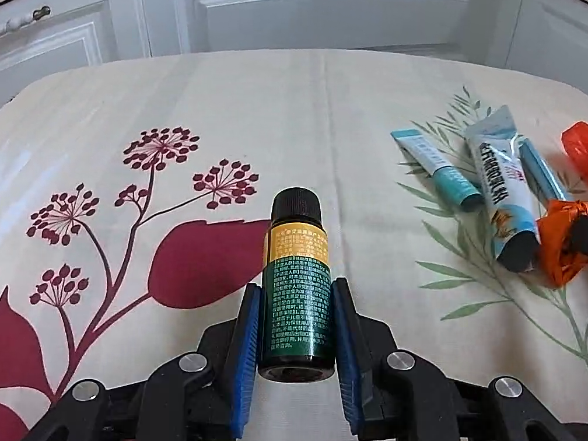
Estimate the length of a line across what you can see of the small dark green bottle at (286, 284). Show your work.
Physical size: about 2.1 cm
Endpoints: (263, 283), (329, 287)
Apparent size = sqrt((329 - 263)^2 + (287 - 283)^2) = 66 px
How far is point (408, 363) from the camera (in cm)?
7.4
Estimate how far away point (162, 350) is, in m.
0.14
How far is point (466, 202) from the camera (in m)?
0.20
